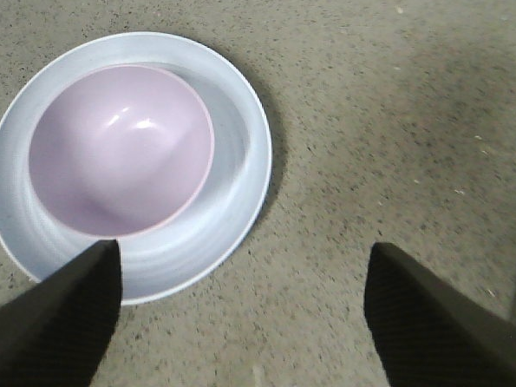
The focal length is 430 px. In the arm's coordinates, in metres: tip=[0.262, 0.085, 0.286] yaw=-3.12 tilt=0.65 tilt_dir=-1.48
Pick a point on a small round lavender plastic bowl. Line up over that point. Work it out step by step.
Small round lavender plastic bowl: at (121, 152)
Going straight down, the gripper lands at: (257, 280)
Offset right in the image ≈ -0.109 m
Offset up in the image ≈ 0.099 m
Image right, in the arm's axes = (cos(yaw), sin(yaw)) = (cos(-3.12), sin(-3.12)) = (-1.000, -0.022)
Image up, in the arm's axes = (-sin(yaw), cos(yaw)) = (0.022, -1.000)
Move = offset right * image right + offset up * image up = -0.109 * (-1.000, -0.022) + 0.099 * (0.022, -1.000) = (0.111, -0.097) m
Goal = tip + move = (0.262, 0.085) + (0.111, -0.097) = (0.373, -0.012) m
Distance to move = sqrt(0.111^2 + (-0.097)^2) = 0.147 m
Already lined up (within 0.02 m)? 0.147 >= 0.02, so no
